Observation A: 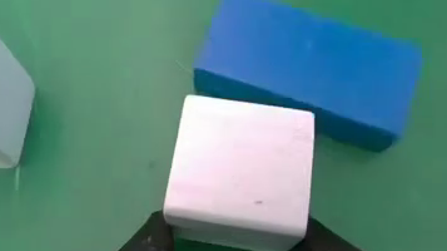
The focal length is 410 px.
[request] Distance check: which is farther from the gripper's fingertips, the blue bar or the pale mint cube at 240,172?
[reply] the blue bar
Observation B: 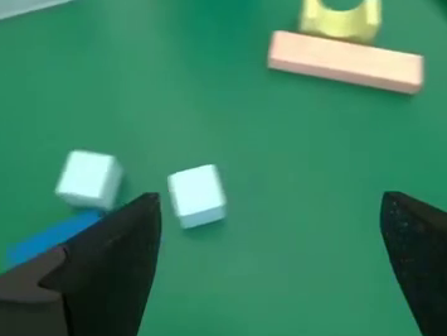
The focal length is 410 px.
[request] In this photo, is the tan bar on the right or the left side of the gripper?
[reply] right
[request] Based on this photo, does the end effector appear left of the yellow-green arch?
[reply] yes
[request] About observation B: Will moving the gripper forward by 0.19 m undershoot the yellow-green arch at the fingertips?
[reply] yes
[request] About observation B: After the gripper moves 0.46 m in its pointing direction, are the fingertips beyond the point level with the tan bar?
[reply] yes
